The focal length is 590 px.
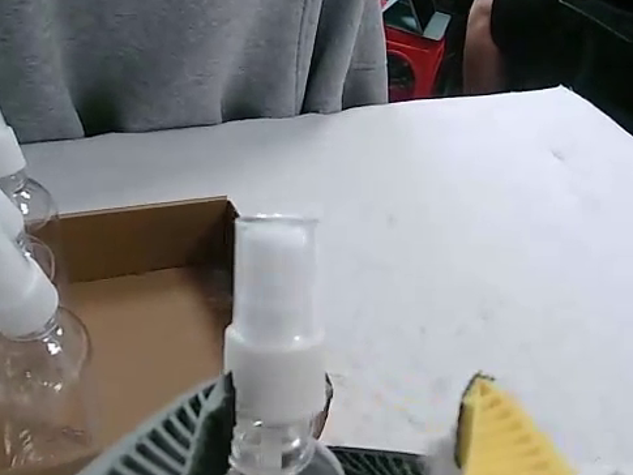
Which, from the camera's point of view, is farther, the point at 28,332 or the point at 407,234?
the point at 407,234

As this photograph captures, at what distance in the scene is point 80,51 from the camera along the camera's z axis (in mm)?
425

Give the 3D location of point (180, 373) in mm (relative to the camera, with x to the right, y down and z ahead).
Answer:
(-74, 74, 314)

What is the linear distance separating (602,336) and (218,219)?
24.7 cm

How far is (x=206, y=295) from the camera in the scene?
1.179ft

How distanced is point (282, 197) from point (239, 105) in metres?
0.13

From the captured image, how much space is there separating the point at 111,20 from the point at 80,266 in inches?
7.32

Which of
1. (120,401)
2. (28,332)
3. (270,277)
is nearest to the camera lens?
(270,277)

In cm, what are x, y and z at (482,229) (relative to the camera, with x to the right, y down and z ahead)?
(12.2, -0.6, 44.3)

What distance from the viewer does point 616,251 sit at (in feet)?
1.45

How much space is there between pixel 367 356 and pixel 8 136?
21.5cm

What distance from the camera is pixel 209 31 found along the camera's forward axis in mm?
460

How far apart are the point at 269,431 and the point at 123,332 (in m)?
0.23

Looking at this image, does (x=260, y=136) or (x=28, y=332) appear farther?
(x=260, y=136)

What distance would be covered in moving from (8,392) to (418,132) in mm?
408

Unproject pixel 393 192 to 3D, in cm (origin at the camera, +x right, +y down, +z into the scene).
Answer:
(6.0, -3.5, 46.5)

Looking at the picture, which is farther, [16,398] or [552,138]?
[552,138]

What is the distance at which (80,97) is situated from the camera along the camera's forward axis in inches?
17.77

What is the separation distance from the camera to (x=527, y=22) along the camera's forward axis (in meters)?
1.51

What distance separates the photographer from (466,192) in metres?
0.48

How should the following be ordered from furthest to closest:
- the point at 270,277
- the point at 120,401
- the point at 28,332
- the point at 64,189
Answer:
1. the point at 64,189
2. the point at 120,401
3. the point at 28,332
4. the point at 270,277

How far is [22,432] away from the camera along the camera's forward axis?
0.25 m

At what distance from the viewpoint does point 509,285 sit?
0.40 metres
